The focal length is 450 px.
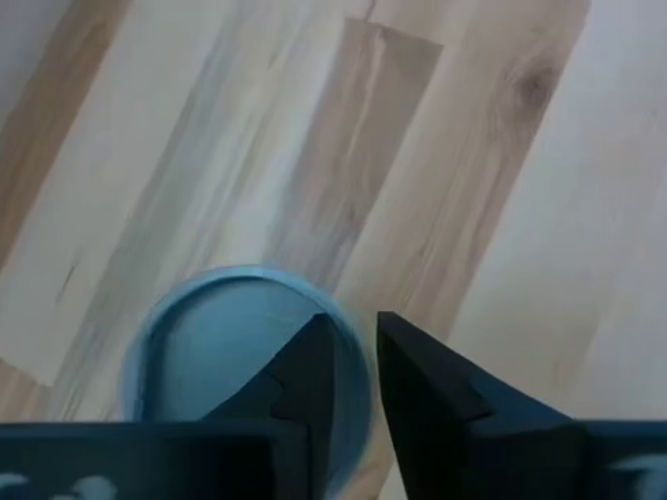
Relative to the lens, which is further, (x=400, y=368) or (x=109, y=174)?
(x=109, y=174)

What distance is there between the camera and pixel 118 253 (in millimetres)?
172

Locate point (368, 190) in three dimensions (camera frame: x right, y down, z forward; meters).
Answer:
(0.013, -0.022, 0.168)

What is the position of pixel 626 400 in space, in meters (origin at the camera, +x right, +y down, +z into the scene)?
(0.096, 0.050, 0.152)

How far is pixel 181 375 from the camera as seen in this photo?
0.159m

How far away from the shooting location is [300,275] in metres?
0.165

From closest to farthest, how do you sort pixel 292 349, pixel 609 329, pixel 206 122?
1. pixel 292 349
2. pixel 609 329
3. pixel 206 122

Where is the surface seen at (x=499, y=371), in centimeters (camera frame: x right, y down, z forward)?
(5.6, 4.2, 15.6)

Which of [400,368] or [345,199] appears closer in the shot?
[400,368]

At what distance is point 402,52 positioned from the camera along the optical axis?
0.174 metres

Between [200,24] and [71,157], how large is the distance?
7.7 cm

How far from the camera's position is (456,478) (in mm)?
63

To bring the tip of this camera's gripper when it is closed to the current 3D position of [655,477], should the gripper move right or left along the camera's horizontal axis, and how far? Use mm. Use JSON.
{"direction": "right", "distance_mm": 22}

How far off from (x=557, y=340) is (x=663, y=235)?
0.051 m

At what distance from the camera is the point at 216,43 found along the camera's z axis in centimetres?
18.1

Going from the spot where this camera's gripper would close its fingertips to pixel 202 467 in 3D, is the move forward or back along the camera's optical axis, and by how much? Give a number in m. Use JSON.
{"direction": "back", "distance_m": 0.074}

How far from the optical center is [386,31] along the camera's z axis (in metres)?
0.176

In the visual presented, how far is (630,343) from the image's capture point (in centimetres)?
15.4

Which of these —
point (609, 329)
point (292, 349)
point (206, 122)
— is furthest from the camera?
point (206, 122)

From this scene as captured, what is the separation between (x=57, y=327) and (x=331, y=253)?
111 mm

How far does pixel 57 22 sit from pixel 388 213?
0.542ft

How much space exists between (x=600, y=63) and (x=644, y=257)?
0.235 feet

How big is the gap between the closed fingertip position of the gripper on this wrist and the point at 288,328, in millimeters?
55

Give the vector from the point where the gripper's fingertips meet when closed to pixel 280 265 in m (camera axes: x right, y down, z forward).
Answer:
(-0.025, -0.014, 0.057)

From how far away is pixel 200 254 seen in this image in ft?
0.556

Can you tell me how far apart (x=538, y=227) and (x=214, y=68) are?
138mm

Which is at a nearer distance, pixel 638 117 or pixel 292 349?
pixel 292 349
